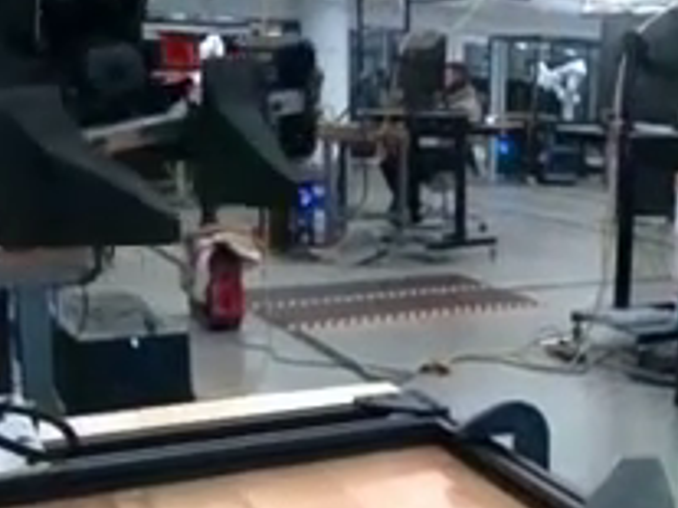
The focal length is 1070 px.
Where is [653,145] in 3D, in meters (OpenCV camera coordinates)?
(1.354, -0.473, 4.490)

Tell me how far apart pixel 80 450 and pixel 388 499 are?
9.35 inches

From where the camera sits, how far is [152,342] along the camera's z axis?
8.487 feet

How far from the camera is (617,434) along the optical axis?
369.1cm

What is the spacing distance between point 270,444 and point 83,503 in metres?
0.137

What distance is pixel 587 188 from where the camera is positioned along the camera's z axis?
21.099ft

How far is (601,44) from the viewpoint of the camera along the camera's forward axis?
6.222 metres

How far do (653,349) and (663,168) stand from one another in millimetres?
841

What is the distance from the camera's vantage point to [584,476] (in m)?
3.317

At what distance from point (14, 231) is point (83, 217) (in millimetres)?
29

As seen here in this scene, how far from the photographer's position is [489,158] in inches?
253.12

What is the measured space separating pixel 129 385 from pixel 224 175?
7.123 ft

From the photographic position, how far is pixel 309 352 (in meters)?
4.493

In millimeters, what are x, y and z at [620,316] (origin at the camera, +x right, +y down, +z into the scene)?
(1290, 280, 4759)

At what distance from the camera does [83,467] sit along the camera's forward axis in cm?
76.9

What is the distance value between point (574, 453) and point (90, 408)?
172.8cm

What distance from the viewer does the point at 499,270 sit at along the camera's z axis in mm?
5860

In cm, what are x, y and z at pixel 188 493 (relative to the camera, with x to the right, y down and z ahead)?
(-10.1, 16.6, 76.2)

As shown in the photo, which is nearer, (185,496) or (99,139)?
(99,139)
